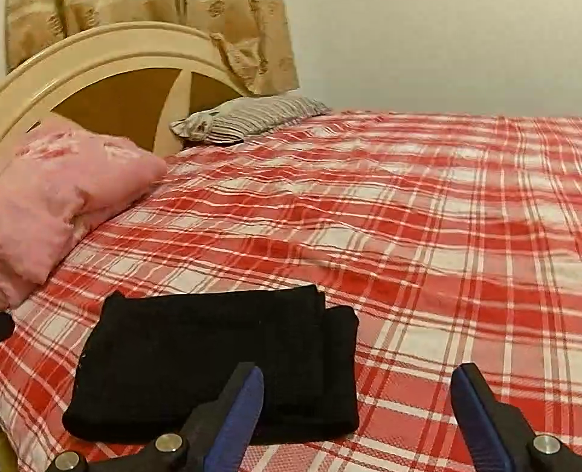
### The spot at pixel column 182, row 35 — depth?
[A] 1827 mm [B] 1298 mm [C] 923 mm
[B] 1298 mm

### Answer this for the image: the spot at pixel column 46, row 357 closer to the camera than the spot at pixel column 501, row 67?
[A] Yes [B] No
[A] Yes

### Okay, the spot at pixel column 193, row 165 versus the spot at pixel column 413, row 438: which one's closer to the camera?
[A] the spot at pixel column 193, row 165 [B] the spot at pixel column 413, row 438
[B] the spot at pixel column 413, row 438

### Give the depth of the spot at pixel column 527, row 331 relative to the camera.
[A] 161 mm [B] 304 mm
[B] 304 mm

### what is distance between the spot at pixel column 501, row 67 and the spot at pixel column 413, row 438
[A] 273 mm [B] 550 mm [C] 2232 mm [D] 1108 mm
[C] 2232 mm

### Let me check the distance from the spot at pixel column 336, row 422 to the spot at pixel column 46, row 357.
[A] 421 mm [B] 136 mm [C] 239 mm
[A] 421 mm

